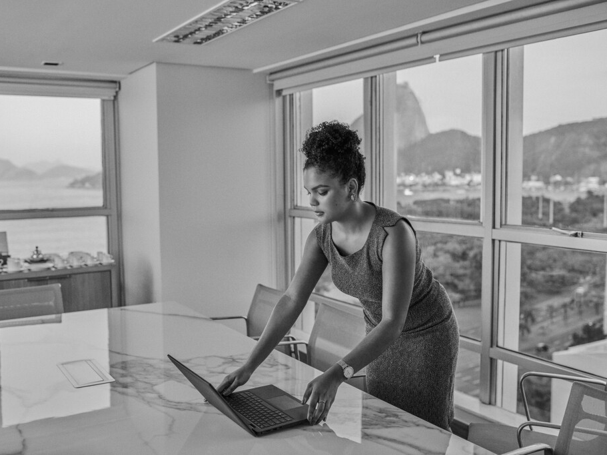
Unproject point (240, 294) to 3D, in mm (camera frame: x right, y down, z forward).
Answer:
(-525, 558, 5103)

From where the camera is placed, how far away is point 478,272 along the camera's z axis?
3.53 meters

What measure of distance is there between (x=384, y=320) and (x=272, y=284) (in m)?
3.46

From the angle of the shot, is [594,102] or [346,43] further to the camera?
[346,43]

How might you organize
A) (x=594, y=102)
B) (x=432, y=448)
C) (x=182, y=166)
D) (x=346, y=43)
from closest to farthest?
(x=432, y=448) < (x=594, y=102) < (x=346, y=43) < (x=182, y=166)

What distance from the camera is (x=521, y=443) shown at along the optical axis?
203 cm

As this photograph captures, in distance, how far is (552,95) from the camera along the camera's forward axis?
3.11m

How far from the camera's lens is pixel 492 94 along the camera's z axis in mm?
3303

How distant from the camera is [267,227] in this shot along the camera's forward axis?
5.22 m

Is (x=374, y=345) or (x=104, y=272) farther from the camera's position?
(x=104, y=272)

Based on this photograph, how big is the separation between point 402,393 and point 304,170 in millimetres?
847

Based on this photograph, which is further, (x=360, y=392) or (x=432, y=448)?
(x=360, y=392)

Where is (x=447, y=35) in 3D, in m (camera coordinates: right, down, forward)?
(0.78, -1.05, 3.36)

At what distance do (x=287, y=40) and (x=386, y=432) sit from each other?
9.38 ft

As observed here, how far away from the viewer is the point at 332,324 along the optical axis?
8.79ft

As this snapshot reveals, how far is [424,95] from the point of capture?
391cm

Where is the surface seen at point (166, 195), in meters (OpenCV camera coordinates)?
(-1.06, -0.25, 4.73)

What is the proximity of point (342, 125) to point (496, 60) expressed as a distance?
1720 millimetres

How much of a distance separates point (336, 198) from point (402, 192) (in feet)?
7.47

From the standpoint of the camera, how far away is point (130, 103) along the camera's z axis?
5.18 m

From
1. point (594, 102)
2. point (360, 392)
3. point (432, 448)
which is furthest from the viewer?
point (594, 102)

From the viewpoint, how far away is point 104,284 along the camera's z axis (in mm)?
4970

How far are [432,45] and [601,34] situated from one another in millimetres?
902
